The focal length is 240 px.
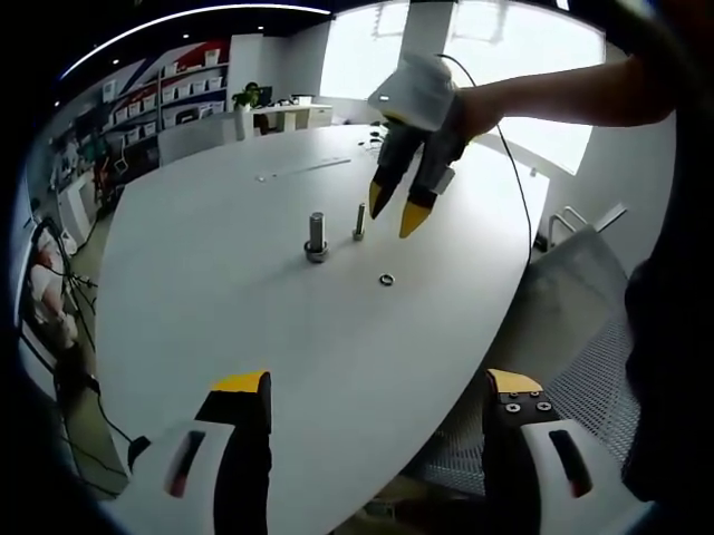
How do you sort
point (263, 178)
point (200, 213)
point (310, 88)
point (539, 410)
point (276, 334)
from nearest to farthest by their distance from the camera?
1. point (539, 410)
2. point (276, 334)
3. point (200, 213)
4. point (263, 178)
5. point (310, 88)

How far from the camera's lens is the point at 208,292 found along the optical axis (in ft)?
0.819

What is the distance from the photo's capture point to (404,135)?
0.232 meters

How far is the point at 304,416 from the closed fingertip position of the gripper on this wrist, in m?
0.104

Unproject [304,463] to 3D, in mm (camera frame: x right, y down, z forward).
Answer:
(-52, 154, 140)

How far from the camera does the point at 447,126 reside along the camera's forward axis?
0.190 meters

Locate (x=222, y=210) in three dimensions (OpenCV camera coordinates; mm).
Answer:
(-292, -126, 395)

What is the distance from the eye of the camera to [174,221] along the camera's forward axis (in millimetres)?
353

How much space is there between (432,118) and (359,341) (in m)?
0.229

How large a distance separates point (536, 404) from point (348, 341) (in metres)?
0.191

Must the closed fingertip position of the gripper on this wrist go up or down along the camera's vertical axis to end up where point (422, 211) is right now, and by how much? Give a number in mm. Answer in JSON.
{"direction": "up", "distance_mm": 127}

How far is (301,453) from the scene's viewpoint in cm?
14.6

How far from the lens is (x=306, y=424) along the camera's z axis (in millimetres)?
167

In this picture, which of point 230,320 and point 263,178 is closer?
point 230,320

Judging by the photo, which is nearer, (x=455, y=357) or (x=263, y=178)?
(x=455, y=357)

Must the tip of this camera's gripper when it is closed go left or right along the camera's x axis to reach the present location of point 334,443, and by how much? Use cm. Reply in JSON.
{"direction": "left", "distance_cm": 3.2}

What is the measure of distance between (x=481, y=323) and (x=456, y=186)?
507 millimetres

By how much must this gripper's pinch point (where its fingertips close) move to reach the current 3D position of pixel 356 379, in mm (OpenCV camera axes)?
(-15, 42, 91)

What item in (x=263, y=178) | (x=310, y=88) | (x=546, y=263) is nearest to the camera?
(x=546, y=263)

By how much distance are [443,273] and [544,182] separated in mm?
1542

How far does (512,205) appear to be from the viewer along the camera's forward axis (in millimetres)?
634

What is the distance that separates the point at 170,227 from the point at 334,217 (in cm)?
33.7

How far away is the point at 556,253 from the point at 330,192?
477 mm

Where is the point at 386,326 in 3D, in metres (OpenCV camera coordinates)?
(0.020, 0.058, 0.257)

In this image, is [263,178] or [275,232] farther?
[263,178]

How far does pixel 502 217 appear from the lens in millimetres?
535

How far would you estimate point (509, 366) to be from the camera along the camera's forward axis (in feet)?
0.758
